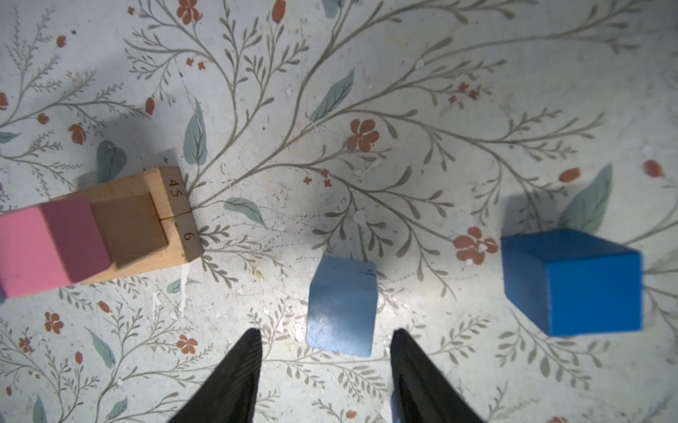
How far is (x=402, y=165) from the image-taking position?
0.12 metres

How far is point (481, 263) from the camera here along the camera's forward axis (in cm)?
11.9

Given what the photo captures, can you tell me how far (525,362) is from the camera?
123 millimetres

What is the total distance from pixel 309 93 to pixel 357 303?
3.75 inches

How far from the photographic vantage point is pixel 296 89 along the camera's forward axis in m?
0.12

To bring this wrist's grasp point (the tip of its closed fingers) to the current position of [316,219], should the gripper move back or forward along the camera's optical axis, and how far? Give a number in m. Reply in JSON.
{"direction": "forward", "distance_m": 0.034}

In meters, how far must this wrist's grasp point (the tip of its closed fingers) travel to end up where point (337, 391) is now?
0.07

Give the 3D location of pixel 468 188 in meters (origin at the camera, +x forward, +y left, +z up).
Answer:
(0.114, -0.068, 0.008)

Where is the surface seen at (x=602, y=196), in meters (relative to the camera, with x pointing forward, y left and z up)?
(0.106, -0.124, 0.004)

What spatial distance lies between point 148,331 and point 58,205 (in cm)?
10.9

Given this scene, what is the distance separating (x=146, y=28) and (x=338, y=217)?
13.7 cm

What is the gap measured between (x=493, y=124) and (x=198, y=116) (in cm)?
14.7

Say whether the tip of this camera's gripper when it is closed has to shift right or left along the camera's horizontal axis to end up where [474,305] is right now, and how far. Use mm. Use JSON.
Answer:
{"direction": "right", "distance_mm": 77}

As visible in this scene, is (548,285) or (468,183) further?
(468,183)

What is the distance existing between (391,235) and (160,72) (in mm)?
148

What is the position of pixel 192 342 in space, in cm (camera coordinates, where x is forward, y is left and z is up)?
(15.4, 8.7, -8.3)

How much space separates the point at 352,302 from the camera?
0.329 ft

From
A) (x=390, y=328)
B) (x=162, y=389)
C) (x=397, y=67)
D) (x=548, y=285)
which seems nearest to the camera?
(x=548, y=285)

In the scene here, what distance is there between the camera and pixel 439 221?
0.12 m

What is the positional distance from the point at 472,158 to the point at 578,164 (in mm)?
44

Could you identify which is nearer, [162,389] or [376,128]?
[376,128]

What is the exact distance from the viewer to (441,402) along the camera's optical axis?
0.06m

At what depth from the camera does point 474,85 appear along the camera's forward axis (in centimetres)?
10.7

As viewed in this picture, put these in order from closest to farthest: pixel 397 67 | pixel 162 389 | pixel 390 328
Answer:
pixel 397 67 → pixel 390 328 → pixel 162 389

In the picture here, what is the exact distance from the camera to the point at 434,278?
124mm

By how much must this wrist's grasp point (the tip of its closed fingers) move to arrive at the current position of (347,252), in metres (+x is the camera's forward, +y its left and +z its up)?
(0.034, -0.012, 0.027)
